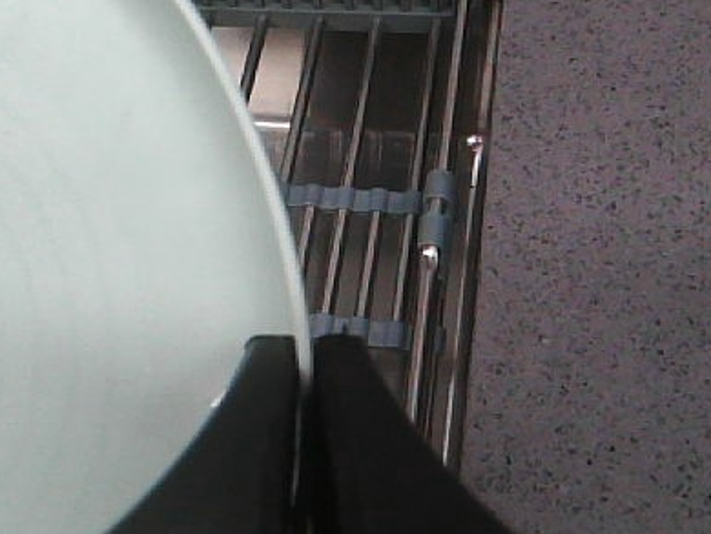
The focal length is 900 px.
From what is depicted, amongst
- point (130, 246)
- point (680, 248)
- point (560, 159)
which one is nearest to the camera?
point (130, 246)

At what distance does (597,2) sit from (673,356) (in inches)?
6.71

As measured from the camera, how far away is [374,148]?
46.7cm

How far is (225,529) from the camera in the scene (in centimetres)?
7.5

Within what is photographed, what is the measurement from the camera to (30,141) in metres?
0.147

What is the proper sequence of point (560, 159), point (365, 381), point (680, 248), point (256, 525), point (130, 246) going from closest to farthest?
point (256, 525) → point (365, 381) → point (130, 246) → point (680, 248) → point (560, 159)

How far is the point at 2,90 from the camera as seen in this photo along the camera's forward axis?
14.7 centimetres

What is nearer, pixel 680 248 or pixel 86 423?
pixel 86 423

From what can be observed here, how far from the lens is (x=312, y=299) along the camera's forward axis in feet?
1.415

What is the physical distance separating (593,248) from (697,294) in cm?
4.0

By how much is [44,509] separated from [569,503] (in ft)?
0.697

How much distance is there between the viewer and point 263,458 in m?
0.087

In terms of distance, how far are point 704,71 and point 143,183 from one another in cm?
31.2

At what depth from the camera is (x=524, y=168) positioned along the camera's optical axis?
14.87 inches

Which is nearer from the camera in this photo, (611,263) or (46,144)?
(46,144)

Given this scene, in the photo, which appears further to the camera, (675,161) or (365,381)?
(675,161)

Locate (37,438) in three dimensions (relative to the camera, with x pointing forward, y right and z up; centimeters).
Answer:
(14.9, -5.2, -2.8)

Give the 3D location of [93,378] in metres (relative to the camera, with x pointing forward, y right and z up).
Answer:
(0.147, -0.042, -0.018)

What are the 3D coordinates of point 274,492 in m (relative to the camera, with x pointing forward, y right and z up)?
(0.082, -0.007, -0.020)

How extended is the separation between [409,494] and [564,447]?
0.844 feet

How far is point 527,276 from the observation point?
0.357 m

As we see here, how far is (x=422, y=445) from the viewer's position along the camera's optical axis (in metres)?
0.092

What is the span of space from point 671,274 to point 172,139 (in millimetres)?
255
